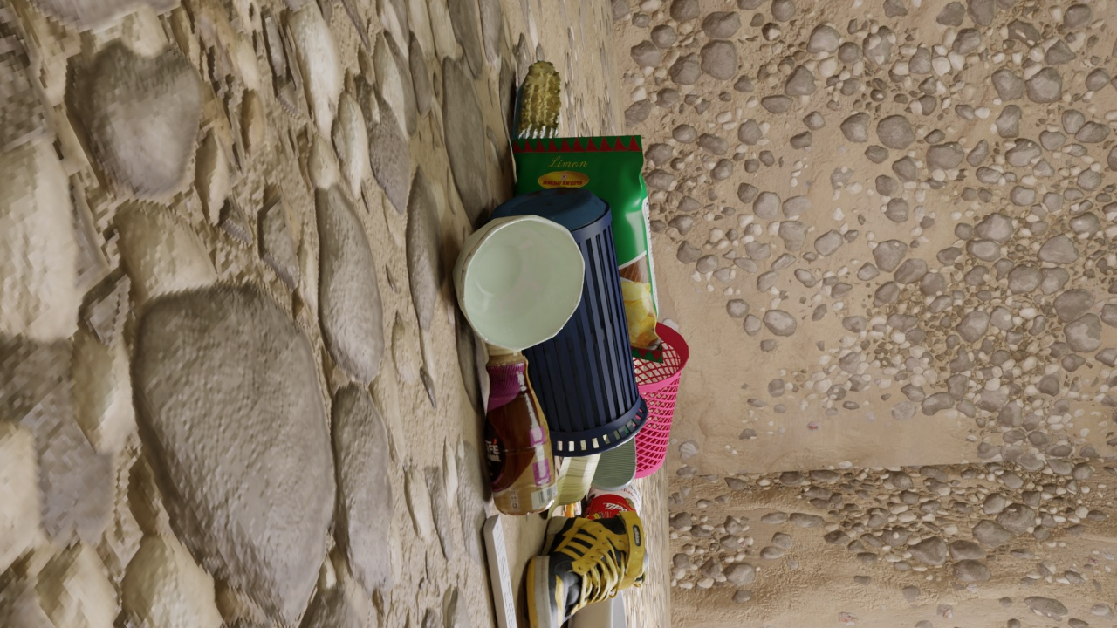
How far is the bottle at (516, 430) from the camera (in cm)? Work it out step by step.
Edge pixels: (499, 348), (525, 515)
Actual size ≈ 15.5 cm
Size in the image = sqrt((525 - 499)^2 + (515 - 348)^2) = 169 px
Focal length ≈ 800 px
Depth = focal length * actual size / size in the image = 800 * 15.5 / 169 = 73.4 cm
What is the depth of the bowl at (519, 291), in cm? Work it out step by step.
Edge pixels: (521, 215), (520, 351)
Actual size ≈ 11.8 cm
Size in the image = sqrt((521 - 520)^2 + (351 - 215)^2) = 136 px
Depth = focal length * actual size / size in the image = 800 * 11.8 / 136 = 69.4 cm
